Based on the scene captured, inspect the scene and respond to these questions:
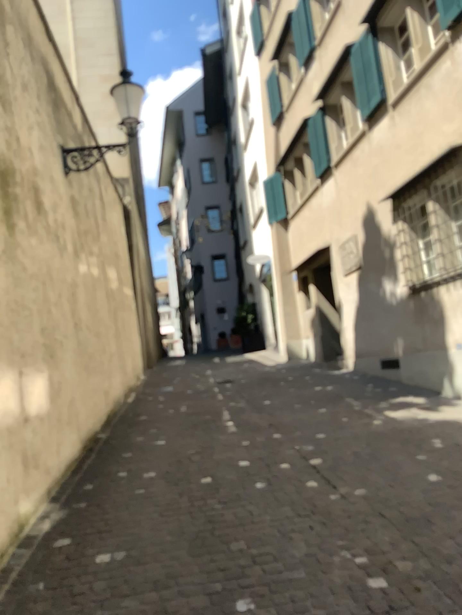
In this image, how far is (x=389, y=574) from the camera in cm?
269

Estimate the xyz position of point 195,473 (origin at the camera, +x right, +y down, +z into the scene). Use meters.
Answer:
(-0.33, 1.50, 4.52)

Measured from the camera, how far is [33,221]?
4699 millimetres

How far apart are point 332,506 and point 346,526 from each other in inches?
12.6

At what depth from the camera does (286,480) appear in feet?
13.7

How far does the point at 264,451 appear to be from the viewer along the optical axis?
4980mm

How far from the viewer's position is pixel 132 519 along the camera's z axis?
12.0ft

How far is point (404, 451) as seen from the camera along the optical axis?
15.1 ft

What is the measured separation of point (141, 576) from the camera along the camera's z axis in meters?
2.87

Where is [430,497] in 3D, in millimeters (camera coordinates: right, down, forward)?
(1415, 1366, 3594)

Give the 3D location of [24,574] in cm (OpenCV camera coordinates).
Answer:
(-123, 159, 298)

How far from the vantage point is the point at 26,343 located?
4.14m

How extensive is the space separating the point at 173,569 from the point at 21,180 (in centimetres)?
349

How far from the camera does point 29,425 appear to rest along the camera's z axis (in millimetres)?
3855

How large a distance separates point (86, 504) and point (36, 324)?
1571mm
